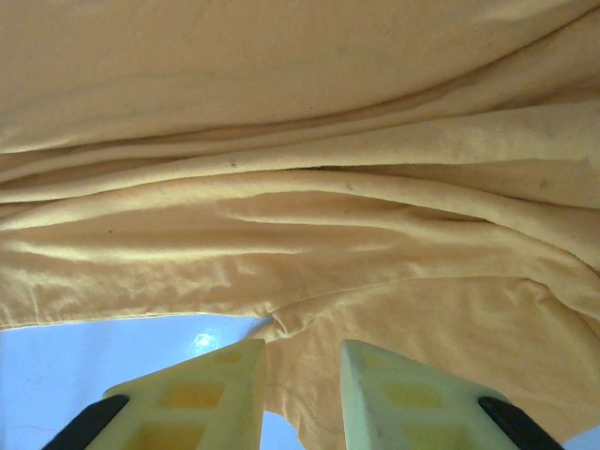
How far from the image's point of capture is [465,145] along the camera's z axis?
0.17m

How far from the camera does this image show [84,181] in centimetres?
24.5

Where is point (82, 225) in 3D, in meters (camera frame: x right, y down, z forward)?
(-0.155, 0.000, 0.262)

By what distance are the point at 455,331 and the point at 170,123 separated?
7.68 inches

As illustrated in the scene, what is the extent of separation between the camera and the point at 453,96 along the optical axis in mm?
163

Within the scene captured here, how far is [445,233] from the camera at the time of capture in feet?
0.58

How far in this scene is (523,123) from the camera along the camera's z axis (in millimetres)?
156

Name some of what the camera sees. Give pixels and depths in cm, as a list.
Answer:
- wrinkled cloth (300, 187): 19.7 cm

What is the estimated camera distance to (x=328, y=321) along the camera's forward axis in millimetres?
209

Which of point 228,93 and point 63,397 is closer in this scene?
point 228,93

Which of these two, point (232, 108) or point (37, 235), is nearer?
point (232, 108)

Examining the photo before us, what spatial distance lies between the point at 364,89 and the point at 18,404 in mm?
408

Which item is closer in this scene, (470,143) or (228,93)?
(470,143)

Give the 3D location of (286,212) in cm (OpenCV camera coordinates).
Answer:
(-0.6, -0.7, 20.3)

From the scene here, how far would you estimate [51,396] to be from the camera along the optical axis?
319 mm

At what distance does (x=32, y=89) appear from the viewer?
0.828ft

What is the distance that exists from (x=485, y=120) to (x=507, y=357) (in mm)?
114

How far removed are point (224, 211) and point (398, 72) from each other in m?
0.12
